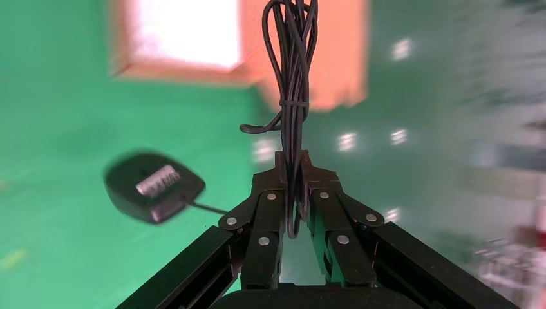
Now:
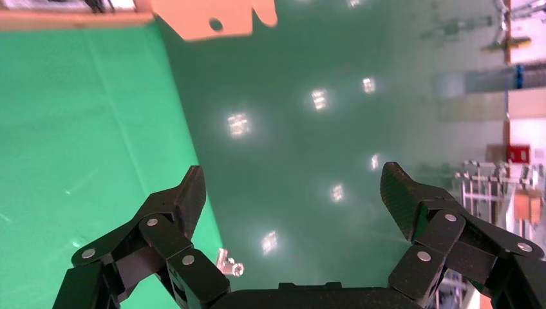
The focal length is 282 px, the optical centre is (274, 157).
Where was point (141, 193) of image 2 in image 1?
hidden
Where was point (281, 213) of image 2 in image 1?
hidden
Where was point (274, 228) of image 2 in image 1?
hidden
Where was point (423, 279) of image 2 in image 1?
on the gripper
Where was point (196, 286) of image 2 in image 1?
on the gripper
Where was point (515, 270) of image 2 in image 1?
on the gripper
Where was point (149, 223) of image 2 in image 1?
on the gripper
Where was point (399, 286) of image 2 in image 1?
on the gripper
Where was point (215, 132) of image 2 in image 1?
hidden
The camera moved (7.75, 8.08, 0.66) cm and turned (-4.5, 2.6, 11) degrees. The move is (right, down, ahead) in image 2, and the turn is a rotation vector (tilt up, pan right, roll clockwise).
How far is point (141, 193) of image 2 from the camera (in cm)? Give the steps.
In image 1: hidden, so can't triangulate
Depth ≈ 43.4 cm
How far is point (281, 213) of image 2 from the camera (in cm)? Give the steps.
In image 1: hidden, so can't triangulate
Depth ≈ 66.1 cm
